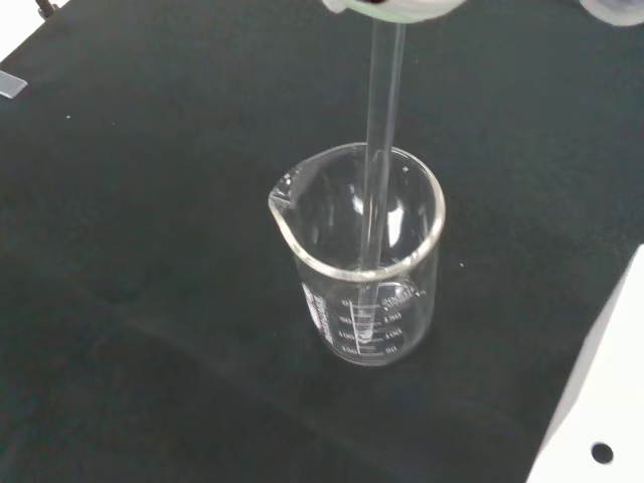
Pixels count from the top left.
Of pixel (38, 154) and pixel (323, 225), pixel (38, 154) is lower.
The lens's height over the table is 12in.
